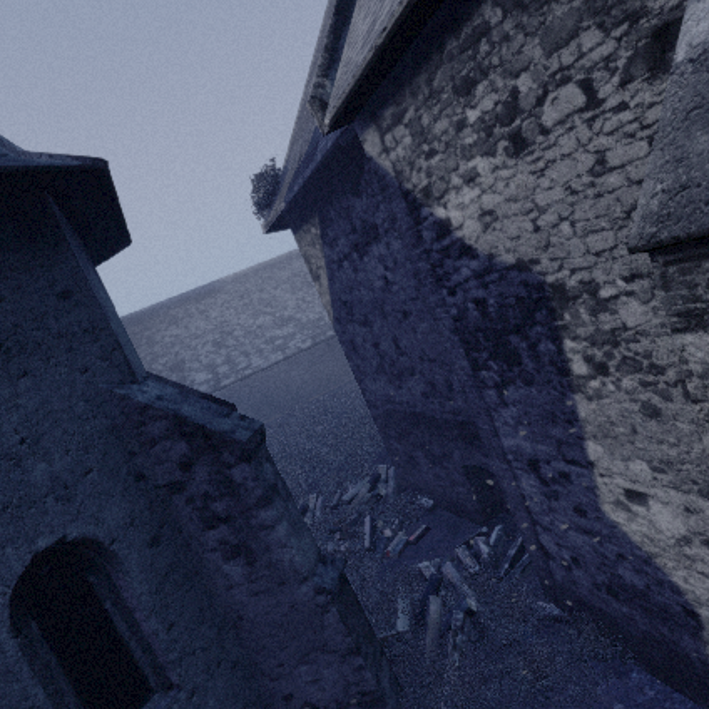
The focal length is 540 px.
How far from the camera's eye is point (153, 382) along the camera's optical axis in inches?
239

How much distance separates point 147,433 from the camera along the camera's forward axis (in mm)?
5543

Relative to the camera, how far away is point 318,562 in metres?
6.12

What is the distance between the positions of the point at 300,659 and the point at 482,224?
5.05 metres

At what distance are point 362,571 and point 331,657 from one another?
3.82m

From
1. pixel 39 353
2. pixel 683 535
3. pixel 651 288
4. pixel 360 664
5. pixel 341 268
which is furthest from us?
pixel 341 268

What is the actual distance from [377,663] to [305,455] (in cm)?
1258

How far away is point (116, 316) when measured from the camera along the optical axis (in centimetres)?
764

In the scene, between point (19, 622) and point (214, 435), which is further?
point (214, 435)

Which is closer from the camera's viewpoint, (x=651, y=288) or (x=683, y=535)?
(x=651, y=288)

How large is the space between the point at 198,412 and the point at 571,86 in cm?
452

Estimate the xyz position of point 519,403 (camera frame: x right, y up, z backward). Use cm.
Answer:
(179, -54, -579)

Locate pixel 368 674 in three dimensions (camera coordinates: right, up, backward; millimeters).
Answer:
(161, -3567, -5879)

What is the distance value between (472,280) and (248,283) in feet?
106

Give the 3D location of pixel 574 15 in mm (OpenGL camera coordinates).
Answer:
(1382, 2120, -3395)

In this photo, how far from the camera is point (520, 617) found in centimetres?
711

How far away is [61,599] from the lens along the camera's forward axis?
4.77 metres

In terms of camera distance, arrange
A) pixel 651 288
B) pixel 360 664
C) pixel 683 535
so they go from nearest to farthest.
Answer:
pixel 651 288 < pixel 683 535 < pixel 360 664

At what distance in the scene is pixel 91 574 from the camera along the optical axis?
199 inches

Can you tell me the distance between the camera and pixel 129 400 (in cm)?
550

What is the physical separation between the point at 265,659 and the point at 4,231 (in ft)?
17.2

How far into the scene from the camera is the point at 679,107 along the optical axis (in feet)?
8.08

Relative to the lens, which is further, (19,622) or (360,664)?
(360,664)
